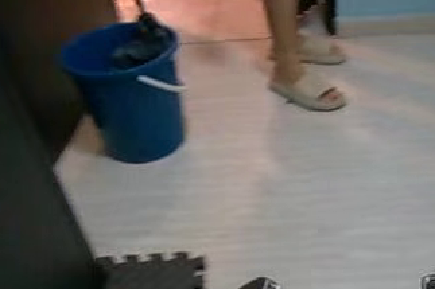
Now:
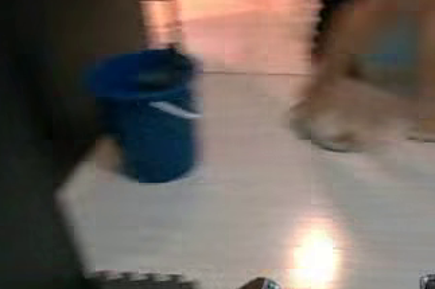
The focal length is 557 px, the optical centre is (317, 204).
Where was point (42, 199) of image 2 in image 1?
[43, 187]
